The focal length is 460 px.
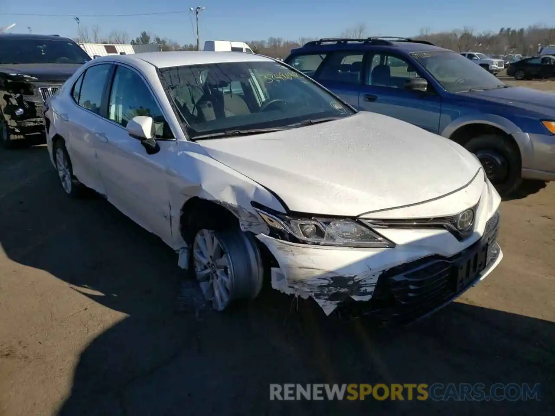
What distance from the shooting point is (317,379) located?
249cm

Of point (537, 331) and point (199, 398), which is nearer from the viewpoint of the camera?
point (199, 398)

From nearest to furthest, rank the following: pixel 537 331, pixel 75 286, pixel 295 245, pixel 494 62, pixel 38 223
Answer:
pixel 295 245, pixel 537 331, pixel 75 286, pixel 38 223, pixel 494 62

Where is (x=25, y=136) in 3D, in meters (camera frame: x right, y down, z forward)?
(-4.54, -1.28, 8.30)

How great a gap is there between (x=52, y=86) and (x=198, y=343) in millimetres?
6464

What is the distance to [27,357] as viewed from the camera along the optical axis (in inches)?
109

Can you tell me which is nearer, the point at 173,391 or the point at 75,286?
the point at 173,391

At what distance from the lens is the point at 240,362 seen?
8.67 feet

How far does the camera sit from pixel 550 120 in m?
4.78

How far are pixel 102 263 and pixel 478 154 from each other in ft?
13.6

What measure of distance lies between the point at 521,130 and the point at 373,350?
3.41 metres

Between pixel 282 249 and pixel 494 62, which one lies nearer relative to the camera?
pixel 282 249

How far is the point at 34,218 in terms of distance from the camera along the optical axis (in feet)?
16.3

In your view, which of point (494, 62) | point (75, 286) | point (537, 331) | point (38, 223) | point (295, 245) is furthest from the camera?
point (494, 62)

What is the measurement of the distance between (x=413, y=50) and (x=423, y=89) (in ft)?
2.73

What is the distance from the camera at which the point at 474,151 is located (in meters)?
5.30

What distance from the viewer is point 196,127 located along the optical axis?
3.17 metres

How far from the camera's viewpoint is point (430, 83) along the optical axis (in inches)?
223

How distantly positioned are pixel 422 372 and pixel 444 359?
18cm

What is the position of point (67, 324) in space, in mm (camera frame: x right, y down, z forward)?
(-1400, 776, 3070)

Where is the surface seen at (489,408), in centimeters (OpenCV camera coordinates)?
(105, 99, 228)

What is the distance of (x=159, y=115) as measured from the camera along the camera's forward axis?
329 cm

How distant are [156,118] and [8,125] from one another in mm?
6023
